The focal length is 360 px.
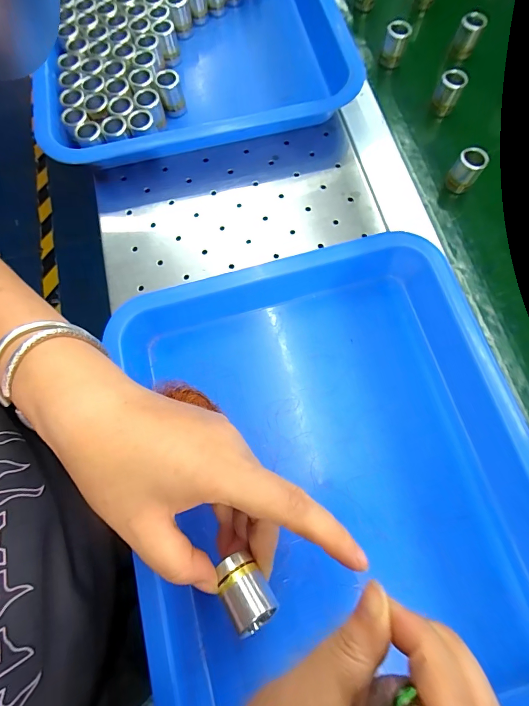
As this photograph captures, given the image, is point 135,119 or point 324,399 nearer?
point 324,399

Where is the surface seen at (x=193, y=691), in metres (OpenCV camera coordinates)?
(-0.041, 0.192, 0.203)

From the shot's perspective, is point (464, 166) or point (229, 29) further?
point (229, 29)

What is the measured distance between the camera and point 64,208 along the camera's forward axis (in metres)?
1.172

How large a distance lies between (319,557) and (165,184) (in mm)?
335

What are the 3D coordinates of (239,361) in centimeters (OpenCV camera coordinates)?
(-2.0, 0.7, 28.1)

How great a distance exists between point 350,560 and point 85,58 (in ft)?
1.514

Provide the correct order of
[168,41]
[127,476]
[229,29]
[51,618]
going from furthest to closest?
[229,29] → [168,41] → [51,618] → [127,476]

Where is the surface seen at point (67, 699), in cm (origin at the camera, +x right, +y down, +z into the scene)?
(-11.6, 20.3, 20.9)

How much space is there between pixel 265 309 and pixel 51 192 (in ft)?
4.018

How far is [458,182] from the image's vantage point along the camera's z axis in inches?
12.63

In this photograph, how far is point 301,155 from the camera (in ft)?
1.114

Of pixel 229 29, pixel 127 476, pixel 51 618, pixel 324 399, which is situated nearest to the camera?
pixel 127 476

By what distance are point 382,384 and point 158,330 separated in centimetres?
17.7

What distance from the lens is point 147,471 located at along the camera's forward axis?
0.151 m

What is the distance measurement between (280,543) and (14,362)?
192 millimetres

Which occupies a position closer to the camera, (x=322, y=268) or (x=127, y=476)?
(x=127, y=476)

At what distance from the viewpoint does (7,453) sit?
0.192 metres

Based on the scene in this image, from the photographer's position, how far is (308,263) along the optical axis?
0.899 ft

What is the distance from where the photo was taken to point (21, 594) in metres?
0.178

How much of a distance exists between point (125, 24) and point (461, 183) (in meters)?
0.357

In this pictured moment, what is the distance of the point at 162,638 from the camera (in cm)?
21.8

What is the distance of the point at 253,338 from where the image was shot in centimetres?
28.5
